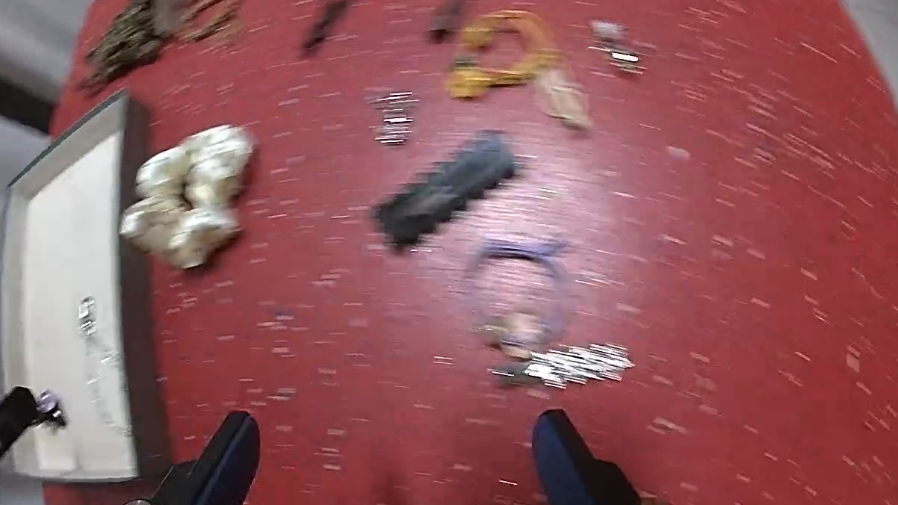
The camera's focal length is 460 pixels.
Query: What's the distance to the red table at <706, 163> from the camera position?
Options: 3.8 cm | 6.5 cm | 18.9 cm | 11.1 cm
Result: 18.9 cm
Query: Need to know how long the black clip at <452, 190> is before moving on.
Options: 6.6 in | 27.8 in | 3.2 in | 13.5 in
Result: 3.2 in
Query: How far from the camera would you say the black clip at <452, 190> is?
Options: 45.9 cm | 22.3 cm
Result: 22.3 cm
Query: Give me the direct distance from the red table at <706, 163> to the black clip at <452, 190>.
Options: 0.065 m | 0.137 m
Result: 0.137 m
